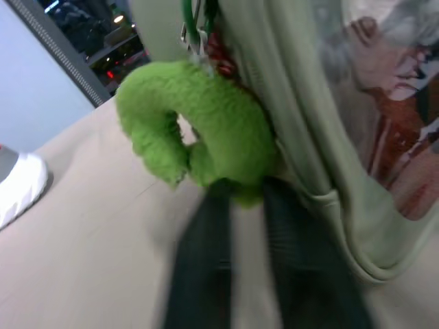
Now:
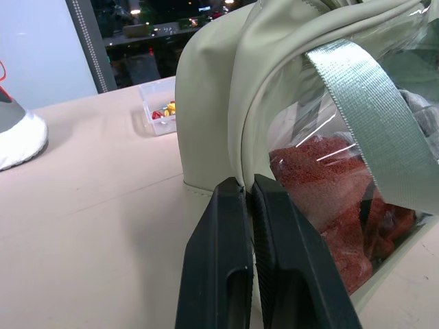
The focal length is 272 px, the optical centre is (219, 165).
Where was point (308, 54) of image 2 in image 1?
out of view
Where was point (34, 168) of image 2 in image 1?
[45, 206]
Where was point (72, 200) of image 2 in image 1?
[84, 227]
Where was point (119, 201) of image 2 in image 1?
[129, 215]
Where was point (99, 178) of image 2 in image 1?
[105, 197]
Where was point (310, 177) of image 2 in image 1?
hidden
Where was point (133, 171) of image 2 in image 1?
[136, 178]
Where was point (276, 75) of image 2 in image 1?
moved
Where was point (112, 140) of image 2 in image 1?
[111, 153]
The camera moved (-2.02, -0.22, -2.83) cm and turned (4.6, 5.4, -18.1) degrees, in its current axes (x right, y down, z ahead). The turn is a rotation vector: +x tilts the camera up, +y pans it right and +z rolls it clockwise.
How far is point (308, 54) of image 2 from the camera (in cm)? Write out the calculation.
Same point in image 1: out of view, so can't triangulate
Depth ≈ 9.3 cm
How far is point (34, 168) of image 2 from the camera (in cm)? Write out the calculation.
Same point in image 1: (45, 206)
Lens distortion: small
With the camera's turn undone = (45, 206) rotated by (-4.6, -5.4, 18.1) degrees = (-3, 167)
Parallax in x = -3 − 34 = -37 px
Pixels from centre = -3 − 219 = -222 px
Depth = (focal length × move right − pixels from centre × move ahead) ÷ parallax = (272 × (-2.02) − (-222) × (-2.83)) ÷ (-37) = (-549.44 − 628.26) ÷ (-37) = -1177.7 ÷ (-37) = 31.8 cm
